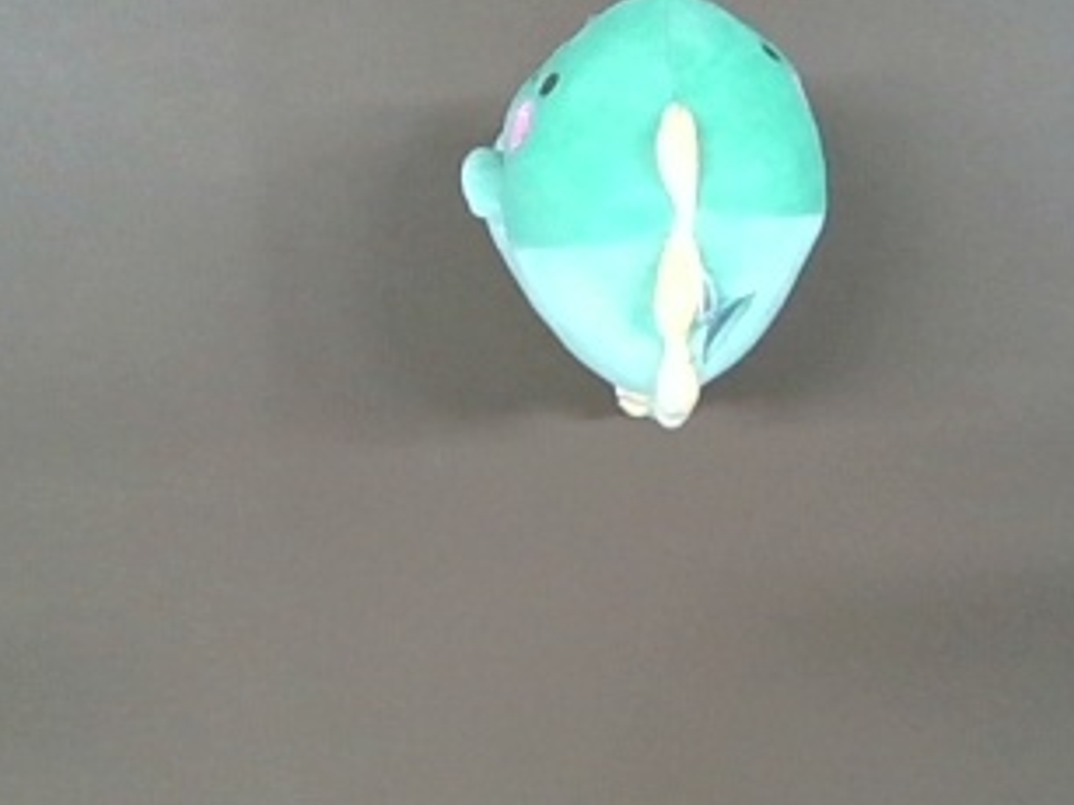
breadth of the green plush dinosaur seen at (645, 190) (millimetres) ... 108
